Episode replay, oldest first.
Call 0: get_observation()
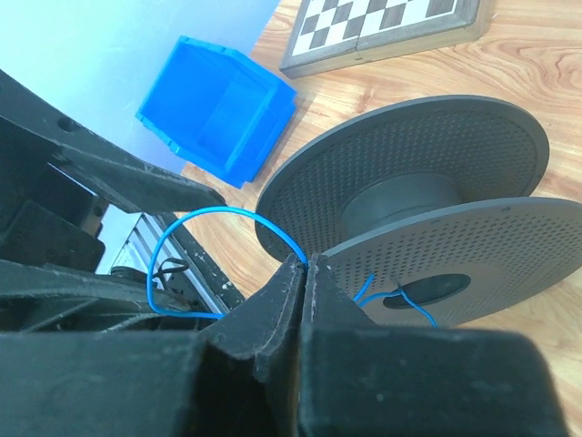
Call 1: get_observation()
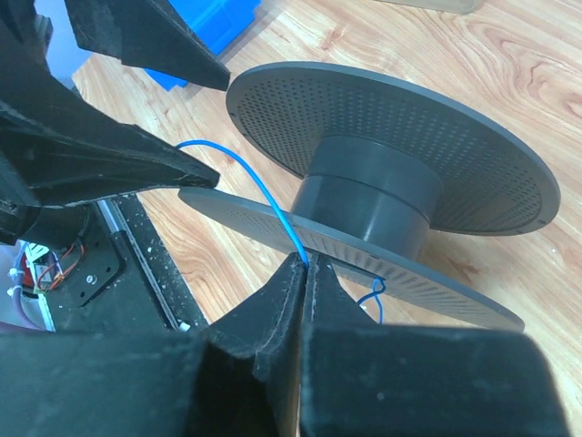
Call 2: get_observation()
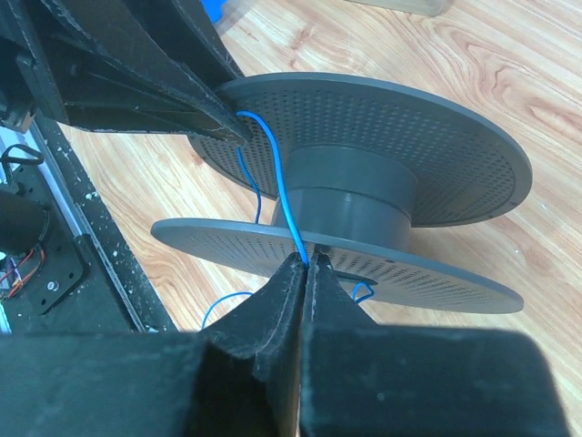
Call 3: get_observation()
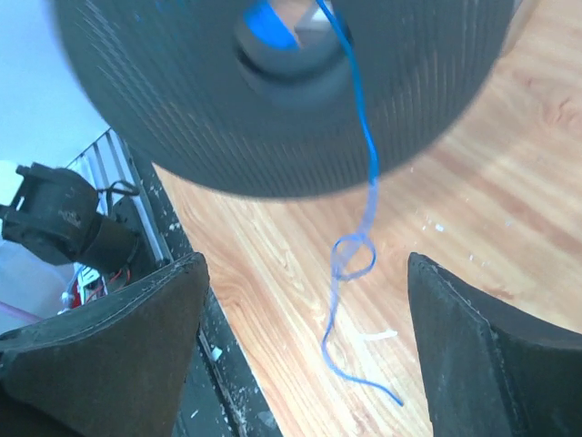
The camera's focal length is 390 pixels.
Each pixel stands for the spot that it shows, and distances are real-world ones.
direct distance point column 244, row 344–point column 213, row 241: 13cm.
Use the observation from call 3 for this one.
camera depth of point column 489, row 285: 29cm.
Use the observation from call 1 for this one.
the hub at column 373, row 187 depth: 19cm.
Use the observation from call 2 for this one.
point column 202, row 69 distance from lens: 17cm.
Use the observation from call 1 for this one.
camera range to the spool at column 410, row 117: 16cm.
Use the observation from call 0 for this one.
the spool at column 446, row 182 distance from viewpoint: 22cm.
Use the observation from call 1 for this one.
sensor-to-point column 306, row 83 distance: 17cm.
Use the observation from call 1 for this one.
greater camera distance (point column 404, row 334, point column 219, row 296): Point column 219, row 296.
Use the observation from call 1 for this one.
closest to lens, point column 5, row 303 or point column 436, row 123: Point column 436, row 123.
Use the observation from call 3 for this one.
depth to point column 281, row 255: 40cm.
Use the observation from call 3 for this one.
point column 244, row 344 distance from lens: 37cm.
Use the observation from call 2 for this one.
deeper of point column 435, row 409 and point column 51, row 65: Point column 51, row 65.
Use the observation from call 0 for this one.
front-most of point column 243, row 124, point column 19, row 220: Point column 19, row 220.
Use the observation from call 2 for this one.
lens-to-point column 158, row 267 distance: 40cm.
